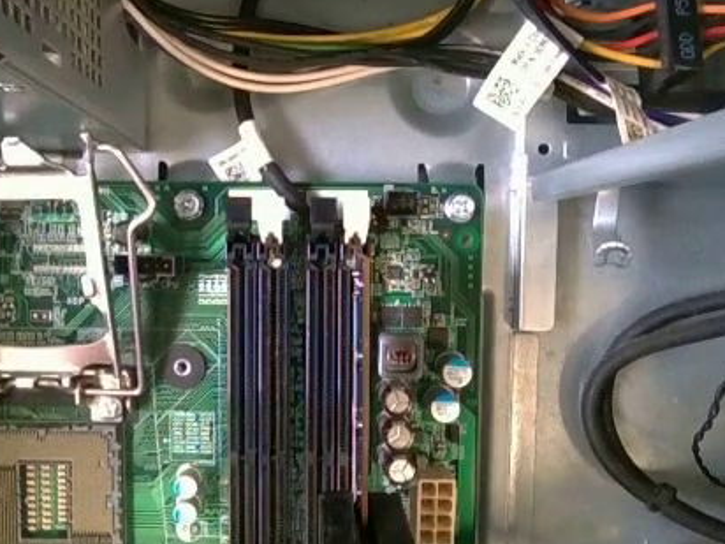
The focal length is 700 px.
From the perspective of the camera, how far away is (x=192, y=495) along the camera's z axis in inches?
7.24

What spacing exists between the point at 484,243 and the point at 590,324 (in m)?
0.04

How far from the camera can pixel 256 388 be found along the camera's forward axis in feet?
0.59

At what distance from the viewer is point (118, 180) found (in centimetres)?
18.0

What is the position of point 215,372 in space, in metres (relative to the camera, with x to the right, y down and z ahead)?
(-0.040, 0.027, 0.185)

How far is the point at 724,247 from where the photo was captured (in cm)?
20.9

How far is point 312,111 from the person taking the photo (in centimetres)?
19.4

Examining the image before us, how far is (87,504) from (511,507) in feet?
0.40

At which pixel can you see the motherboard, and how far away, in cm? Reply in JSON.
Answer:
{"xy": [433, 280], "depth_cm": 18.9}

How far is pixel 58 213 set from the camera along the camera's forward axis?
0.18m

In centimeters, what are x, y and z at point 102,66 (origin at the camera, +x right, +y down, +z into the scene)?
(-5.7, -4.5, 15.1)

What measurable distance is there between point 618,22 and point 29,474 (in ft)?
0.62

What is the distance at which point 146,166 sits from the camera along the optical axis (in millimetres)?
192

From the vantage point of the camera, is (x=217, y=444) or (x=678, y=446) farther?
(x=678, y=446)

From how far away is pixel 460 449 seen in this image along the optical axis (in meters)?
0.19

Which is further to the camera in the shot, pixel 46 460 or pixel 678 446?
pixel 678 446

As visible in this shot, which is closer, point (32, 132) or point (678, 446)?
point (32, 132)

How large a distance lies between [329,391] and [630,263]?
3.82 inches
